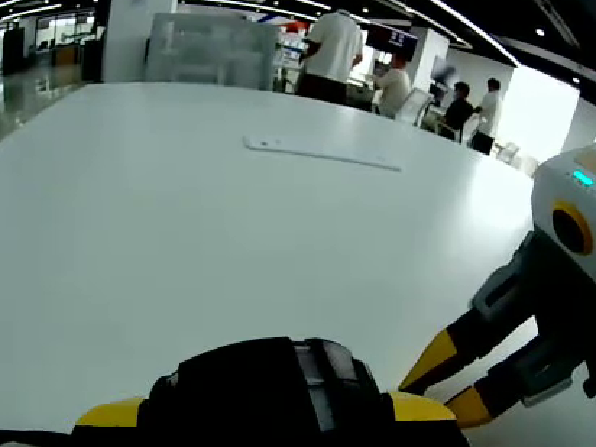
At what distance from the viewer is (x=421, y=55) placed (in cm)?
477.3

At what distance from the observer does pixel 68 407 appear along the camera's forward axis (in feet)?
0.342

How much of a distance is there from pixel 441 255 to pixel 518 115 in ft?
19.012

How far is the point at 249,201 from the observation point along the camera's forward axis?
12.53 inches

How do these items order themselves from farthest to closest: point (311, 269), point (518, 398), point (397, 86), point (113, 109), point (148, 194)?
point (397, 86) → point (113, 109) → point (148, 194) → point (311, 269) → point (518, 398)

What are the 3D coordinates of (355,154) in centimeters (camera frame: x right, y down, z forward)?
(10.9, -13.3, 57.0)

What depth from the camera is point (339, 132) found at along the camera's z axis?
0.690m

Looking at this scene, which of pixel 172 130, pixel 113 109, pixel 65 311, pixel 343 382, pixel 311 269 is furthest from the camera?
pixel 113 109

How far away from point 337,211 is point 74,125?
468mm

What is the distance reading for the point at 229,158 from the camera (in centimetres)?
40.6

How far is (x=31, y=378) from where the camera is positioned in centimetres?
10.6

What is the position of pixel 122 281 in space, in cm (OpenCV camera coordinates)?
(-12.3, 3.9, 18.8)

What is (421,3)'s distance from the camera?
4.076m

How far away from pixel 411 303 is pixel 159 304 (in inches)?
7.89

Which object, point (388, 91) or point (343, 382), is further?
point (388, 91)

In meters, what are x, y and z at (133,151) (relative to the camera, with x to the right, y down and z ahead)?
(-0.218, -0.101, 0.365)

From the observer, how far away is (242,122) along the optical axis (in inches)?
22.57

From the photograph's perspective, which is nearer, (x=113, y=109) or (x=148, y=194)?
(x=148, y=194)

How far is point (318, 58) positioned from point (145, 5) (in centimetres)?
292.5

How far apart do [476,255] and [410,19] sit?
6548 mm

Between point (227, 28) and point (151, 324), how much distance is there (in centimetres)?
110.4

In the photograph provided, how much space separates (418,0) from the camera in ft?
13.166

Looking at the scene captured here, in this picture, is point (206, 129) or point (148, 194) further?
point (206, 129)
